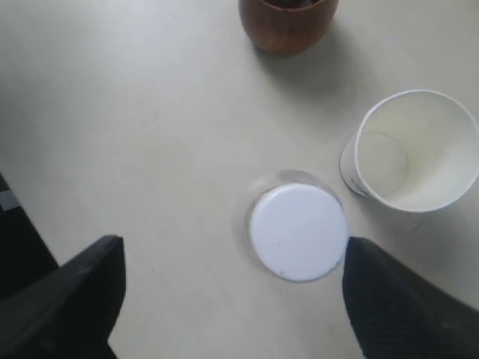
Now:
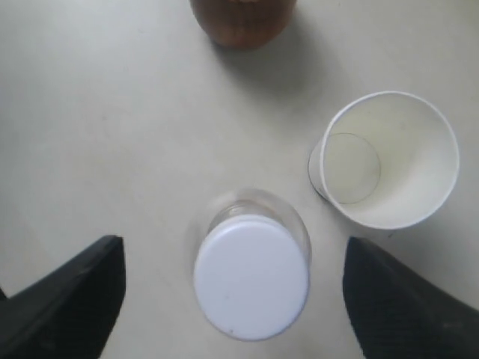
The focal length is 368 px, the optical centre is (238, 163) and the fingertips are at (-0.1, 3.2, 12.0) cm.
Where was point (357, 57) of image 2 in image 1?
[389, 63]
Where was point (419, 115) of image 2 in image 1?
[447, 113]
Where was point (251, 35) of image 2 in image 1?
[293, 41]
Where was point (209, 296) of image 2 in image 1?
[264, 244]
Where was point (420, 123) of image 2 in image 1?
[448, 120]
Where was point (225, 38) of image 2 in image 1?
[270, 43]
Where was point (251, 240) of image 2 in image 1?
[298, 200]
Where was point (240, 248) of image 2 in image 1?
[289, 207]
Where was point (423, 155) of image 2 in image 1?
[451, 151]
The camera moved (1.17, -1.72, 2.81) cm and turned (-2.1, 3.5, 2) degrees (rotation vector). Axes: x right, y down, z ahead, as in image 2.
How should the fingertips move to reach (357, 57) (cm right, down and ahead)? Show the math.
In image 1: (389, 63)
Lens distortion: small, but the parallax is too slight for a reliable depth
Depth ≈ 28.3 cm
Right of the camera = (x − centre x) × depth / focal length = (357 − 238) × 28.3 / 368 = 9.2 cm
Down from the camera = (y − centre y) × depth / focal length = (57 − 163) × 28.3 / 368 = -8.2 cm
From the fingertips = (right, down, depth) − fingertips = (9.2, -8.2, 28.3) − (-0.1, 3.2, 12.0) = (9.3, -11.4, 16.3) cm
Would closing now pinch that exact spot? no
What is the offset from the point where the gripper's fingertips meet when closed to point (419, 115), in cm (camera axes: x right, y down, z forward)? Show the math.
In image 1: (447, 113)
Lens distortion: small
With the camera's turn undone = (447, 113) rotated by (2.1, -3.5, -2) degrees = (417, 94)
Parallax in y = 94 − 115 = -21 px
Pixels from centre = 94 − 163 = -69 px
Depth = (focal length × move down − pixels from centre × move ahead) / parallax = (368 × (-1.72) − (-69) × 2.81) / (-21) = (-632.96 − (-193.89)) / (-21) = -439.07 / (-21) = 20.9 cm
Right of the camera = (x − centre x) × depth / focal length = (419 − 238) × 20.9 / 368 = 10.3 cm
Down from the camera = (y − centre y) × depth / focal length = (115 − 163) × 20.9 / 368 = -2.7 cm
From the fingertips = (right, down, depth) − fingertips = (10.3, -2.7, 20.9) − (-0.1, 3.2, 12.0) = (10.4, -5.9, 8.9) cm
Would closing now pinch that exact spot? no
